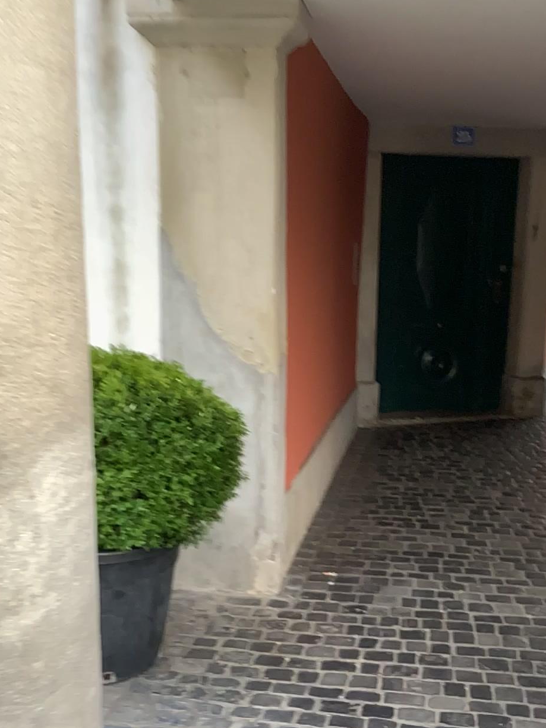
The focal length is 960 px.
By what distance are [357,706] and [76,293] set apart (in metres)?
1.72

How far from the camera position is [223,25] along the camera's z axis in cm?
336

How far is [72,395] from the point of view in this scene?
163cm

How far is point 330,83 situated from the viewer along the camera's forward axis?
5055 mm

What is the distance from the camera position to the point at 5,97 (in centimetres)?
146

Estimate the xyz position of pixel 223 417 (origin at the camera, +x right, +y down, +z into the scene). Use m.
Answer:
(-0.15, 0.17, 3.02)

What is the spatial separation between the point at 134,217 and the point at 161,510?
1279 millimetres

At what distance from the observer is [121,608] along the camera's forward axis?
2.88 m

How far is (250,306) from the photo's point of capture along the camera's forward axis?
3.50m

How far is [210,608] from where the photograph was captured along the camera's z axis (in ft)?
11.5

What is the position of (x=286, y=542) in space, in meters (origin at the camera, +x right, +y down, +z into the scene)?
(0.05, 0.71, 3.78)

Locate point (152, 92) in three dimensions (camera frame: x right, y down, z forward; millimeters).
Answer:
(-424, -959, 3464)

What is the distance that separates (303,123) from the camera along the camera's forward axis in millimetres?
4912

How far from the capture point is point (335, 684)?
2.91 m
